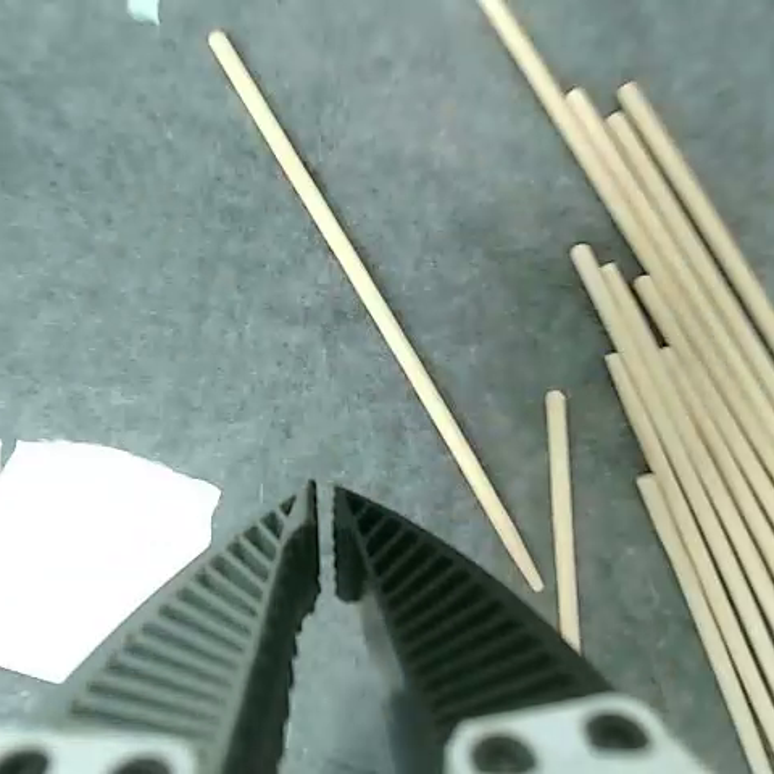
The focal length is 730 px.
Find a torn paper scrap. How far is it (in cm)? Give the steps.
Location: (65, 536)
Edges: (40, 678), (100, 447)
Apparent span = √((100 − 40)² + (678 − 447)²) = 239 px
Real span ≈ 7.6 cm
Depth = focal length × real span / apparent span = 730 × 7.6 / 239 = 23.2 cm
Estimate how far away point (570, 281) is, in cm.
22.5
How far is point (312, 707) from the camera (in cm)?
23.4
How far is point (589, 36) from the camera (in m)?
0.220
